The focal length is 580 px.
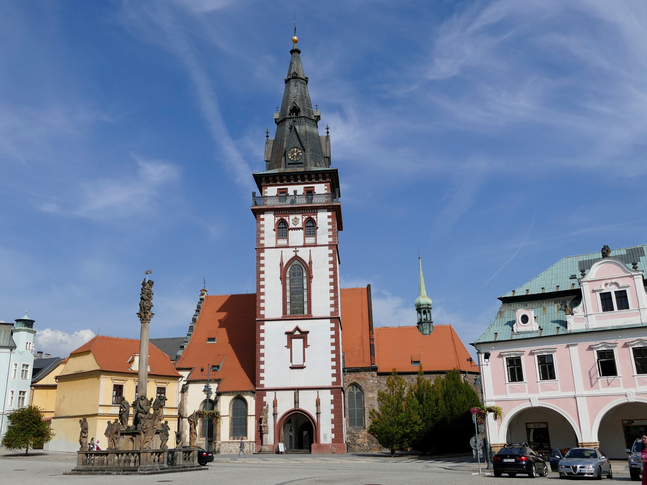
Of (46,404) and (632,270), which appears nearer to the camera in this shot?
(632,270)

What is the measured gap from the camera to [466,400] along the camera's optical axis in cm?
4343

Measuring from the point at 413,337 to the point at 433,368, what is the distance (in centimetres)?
400

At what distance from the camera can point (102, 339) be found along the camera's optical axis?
4655cm

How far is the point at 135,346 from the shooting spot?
158 ft

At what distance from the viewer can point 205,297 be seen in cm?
5241

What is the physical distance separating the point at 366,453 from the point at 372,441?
2952mm

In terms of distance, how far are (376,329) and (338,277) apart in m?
12.0

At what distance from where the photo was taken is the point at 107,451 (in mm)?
23948

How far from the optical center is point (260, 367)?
1663 inches

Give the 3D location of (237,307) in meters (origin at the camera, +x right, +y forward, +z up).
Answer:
(-7.45, 50.64, -5.69)

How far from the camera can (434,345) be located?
170 feet

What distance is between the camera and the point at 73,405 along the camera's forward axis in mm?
44722

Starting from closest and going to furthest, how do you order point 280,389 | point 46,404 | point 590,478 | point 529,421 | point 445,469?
point 590,478 → point 445,469 → point 529,421 → point 280,389 → point 46,404

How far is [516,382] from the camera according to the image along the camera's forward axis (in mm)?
32718

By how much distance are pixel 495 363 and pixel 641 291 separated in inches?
336

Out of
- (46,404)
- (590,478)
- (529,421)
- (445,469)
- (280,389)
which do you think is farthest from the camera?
(46,404)

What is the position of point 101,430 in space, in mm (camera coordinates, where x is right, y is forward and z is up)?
(-16109, 42164, -13659)

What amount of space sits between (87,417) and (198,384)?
835cm

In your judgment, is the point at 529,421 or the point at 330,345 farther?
the point at 330,345

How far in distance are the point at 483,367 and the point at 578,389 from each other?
5.13 metres

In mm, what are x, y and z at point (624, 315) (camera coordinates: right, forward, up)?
(15814, 30837, -3840)
